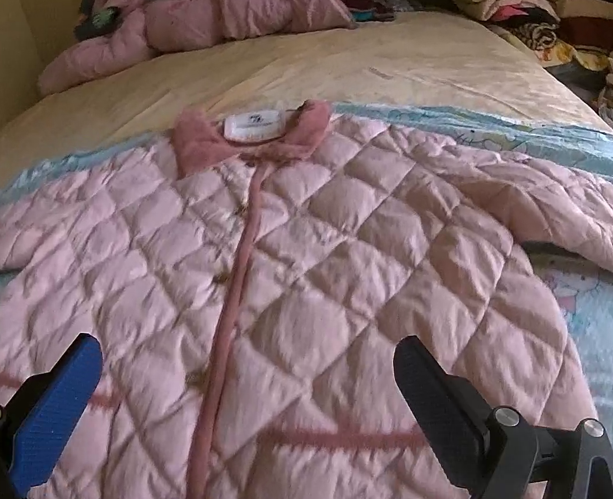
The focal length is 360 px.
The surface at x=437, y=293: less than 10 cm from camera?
No
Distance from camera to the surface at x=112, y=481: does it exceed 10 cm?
Yes
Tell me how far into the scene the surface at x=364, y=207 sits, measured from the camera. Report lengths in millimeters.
363 mm from the camera.
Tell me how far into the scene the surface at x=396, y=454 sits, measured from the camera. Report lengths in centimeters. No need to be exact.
18 cm, roughly.
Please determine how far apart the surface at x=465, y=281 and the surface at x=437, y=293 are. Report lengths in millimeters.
Somewhere around 30 mm.
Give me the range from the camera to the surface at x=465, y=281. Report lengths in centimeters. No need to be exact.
About 27 cm from the camera.
